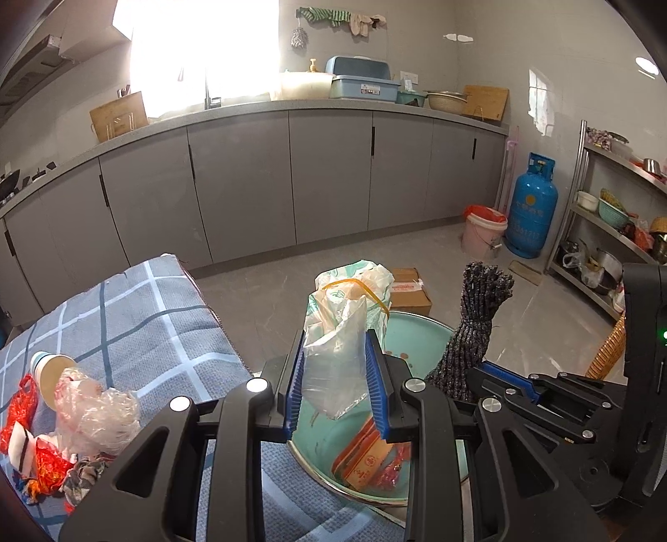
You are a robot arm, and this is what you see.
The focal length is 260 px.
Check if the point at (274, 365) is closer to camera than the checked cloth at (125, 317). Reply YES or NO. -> YES.
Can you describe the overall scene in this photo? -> A robot with black gripper arms is working in a kitchen with grey cabinets along a curved-looking counter. A cloth-covered surface with some litter on it is in the foreground, and one gripper holds a plastic bag over a bin-like container. A metal shelf of kitchenware stands on the right.
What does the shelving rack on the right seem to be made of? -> It seems to be made of metal.
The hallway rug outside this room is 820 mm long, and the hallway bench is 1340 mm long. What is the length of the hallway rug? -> The hallway rug is 820 mm long.
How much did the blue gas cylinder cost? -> The photo can't tell us that.
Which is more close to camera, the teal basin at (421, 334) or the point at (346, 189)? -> The teal basin at (421, 334).
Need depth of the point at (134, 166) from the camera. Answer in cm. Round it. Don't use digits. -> Seventy-four centimetres.
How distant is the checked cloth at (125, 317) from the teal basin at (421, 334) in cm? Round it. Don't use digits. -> Forty-one centimetres.
